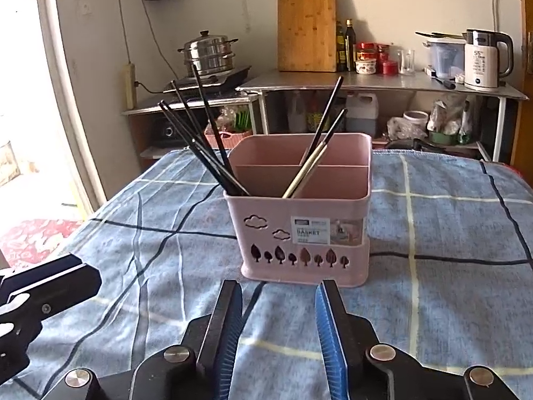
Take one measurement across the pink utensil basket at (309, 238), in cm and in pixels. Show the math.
Physical span ≈ 17.3 cm
Edges: (297, 282), (298, 134)
Span in the image = sqrt((298 - 297)^2 + (282 - 134)^2) = 148 px
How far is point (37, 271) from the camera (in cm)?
15.4
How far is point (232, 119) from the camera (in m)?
1.490
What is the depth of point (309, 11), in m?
1.454
